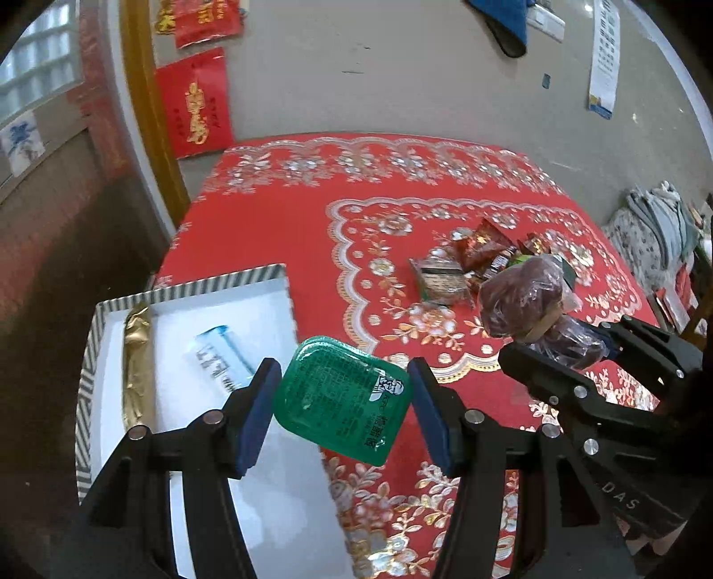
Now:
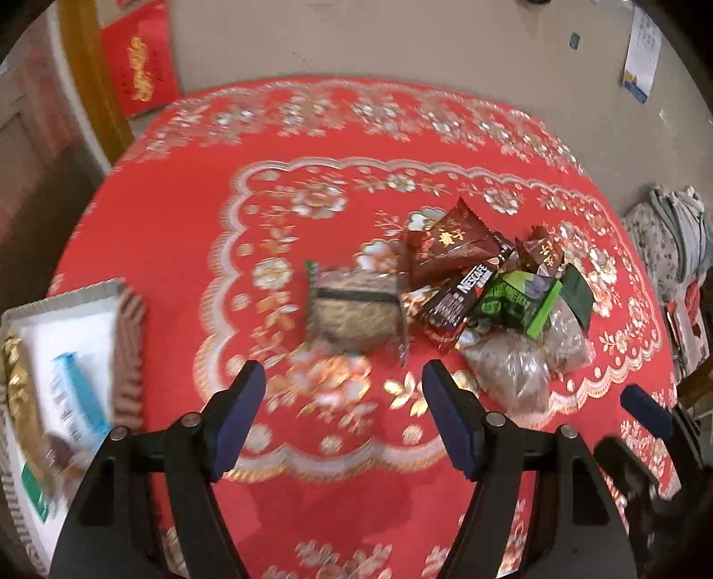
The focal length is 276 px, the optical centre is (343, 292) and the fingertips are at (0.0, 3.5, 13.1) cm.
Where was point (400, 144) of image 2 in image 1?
[432, 187]
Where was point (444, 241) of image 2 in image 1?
[480, 241]
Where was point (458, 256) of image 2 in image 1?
[489, 249]
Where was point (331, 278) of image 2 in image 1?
[425, 263]
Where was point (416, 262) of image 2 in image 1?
[466, 256]
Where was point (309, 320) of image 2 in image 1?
[420, 286]
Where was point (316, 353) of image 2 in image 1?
[423, 308]
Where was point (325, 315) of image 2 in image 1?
[429, 282]
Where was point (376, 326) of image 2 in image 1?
[458, 286]
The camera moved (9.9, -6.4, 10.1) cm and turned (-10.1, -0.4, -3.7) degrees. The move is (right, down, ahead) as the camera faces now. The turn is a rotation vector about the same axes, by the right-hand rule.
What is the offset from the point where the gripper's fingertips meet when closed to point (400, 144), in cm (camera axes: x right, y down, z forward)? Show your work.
Same point in image 1: (432, 187)
Lens distortion: too large to triangulate
Depth ≈ 28.7 cm
Right of the camera ≈ 6.8 cm
Down from the camera ≈ -17.4 cm
From the fingertips = (right, down, depth) - fingertips = (6.8, -17.4, 28.7) - (0.0, 3.5, 13.1) = (6.8, -20.9, 15.6) cm
Would closing now pinch that exact spot? no
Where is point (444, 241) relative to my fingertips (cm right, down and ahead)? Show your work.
Same point in image 1: (480, 241)
Lens distortion: too large to triangulate
Depth ≈ 17.3 cm
Right of the camera ≈ 6.8 cm
Down from the camera ≈ -3.4 cm
From the fingertips = (right, down, depth) - fingertips = (6.8, -3.4, 17.3) - (0.0, 3.5, 13.1) = (6.8, -6.9, 4.2) cm
Would closing now pinch that exact spot? no
